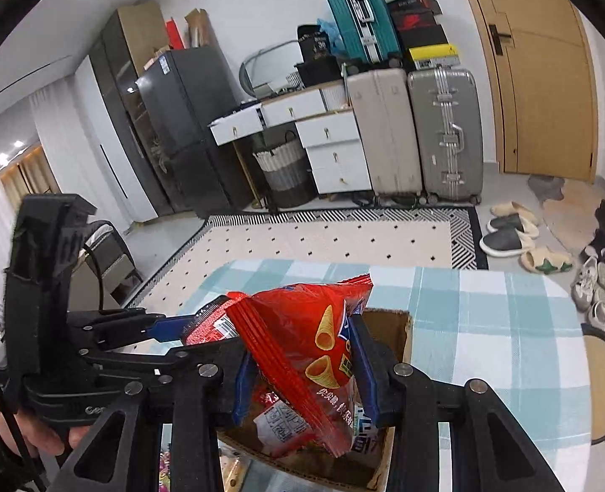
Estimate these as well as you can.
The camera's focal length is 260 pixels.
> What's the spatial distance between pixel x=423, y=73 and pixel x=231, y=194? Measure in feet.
5.8
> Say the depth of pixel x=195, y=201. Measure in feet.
8.0
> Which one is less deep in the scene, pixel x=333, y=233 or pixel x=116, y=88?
pixel x=333, y=233
